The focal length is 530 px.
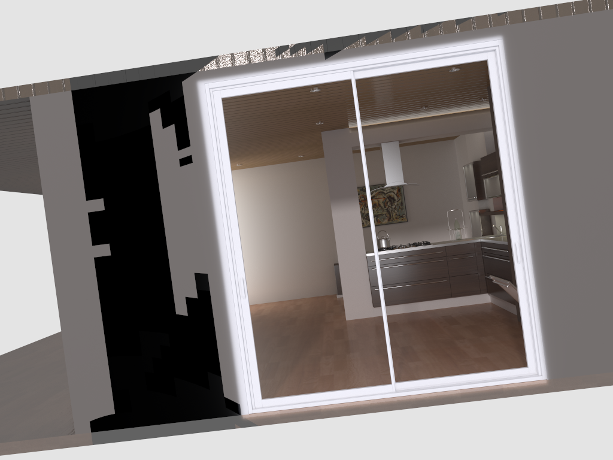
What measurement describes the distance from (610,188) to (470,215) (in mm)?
4700

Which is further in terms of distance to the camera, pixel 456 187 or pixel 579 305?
pixel 456 187

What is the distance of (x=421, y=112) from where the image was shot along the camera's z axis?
7.10 metres

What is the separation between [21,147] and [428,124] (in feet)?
17.0

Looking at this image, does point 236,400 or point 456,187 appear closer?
point 236,400

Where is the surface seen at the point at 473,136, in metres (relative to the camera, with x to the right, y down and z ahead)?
(2.67, -1.49, 8.50)

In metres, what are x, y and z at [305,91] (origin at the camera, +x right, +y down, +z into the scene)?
(-0.01, -1.35, 5.17)

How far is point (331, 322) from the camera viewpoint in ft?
24.7

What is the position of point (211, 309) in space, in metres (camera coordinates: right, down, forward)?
(-0.75, 0.62, 4.15)

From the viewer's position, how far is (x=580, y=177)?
4.00 m

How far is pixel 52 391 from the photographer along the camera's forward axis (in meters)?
5.71

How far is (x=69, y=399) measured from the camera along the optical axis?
208 inches

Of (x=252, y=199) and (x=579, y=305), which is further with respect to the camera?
(x=252, y=199)

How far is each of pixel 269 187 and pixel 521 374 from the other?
714 centimetres

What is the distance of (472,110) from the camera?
293 inches

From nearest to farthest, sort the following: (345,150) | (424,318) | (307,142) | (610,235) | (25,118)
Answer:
1. (610,235)
2. (25,118)
3. (424,318)
4. (345,150)
5. (307,142)

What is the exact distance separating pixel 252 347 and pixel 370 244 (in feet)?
21.4

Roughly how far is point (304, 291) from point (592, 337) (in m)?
6.89

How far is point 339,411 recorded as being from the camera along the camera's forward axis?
4.11 meters

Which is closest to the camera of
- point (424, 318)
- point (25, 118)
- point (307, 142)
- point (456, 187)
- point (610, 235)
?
point (610, 235)

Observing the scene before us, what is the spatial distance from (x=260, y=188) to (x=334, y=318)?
12.1 ft

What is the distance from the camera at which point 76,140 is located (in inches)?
165

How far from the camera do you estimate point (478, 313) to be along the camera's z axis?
680 cm
